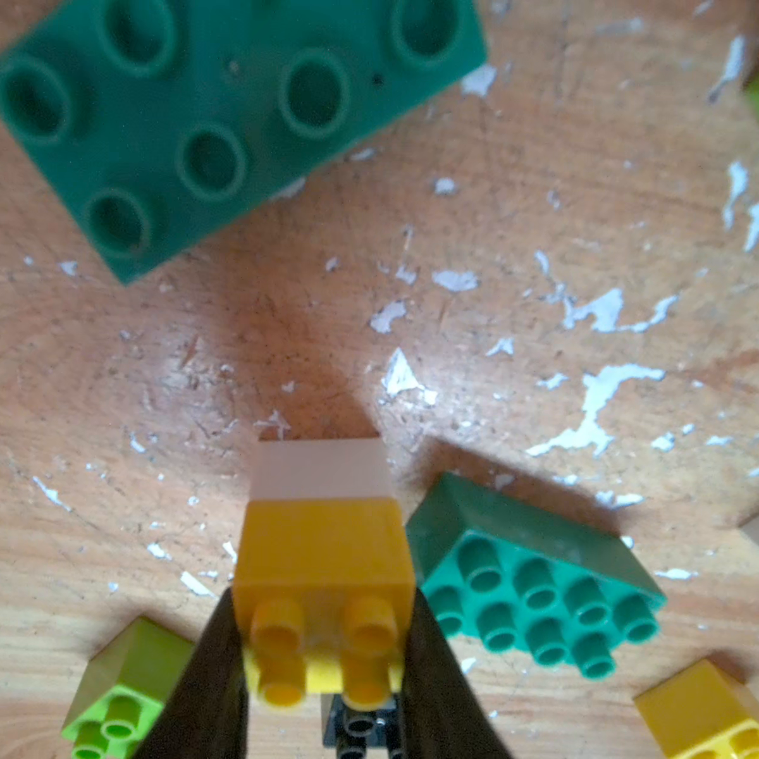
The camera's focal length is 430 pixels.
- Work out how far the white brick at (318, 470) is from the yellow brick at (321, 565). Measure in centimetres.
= 2.4
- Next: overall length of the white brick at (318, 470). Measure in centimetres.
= 3.1
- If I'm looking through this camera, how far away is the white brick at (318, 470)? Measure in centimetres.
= 9.7
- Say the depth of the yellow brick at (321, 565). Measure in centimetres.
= 7.7
